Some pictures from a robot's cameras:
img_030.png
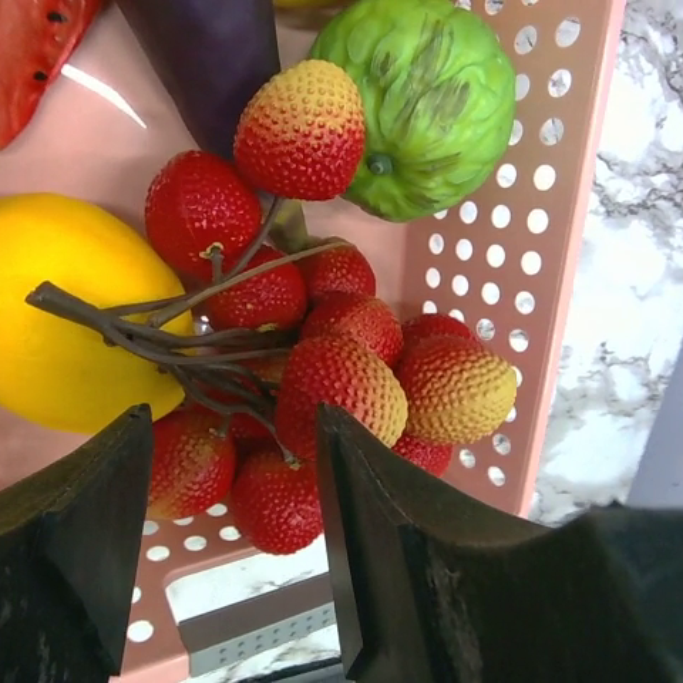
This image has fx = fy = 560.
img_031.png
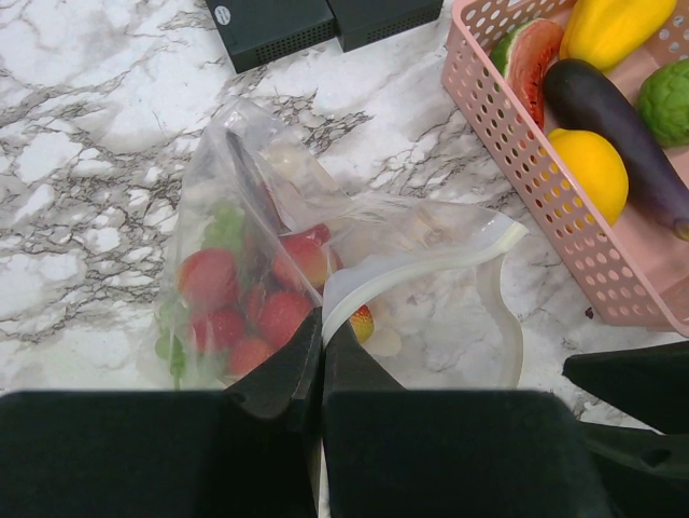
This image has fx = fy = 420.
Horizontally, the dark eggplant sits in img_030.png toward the left.
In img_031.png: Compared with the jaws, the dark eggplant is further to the right in the image.
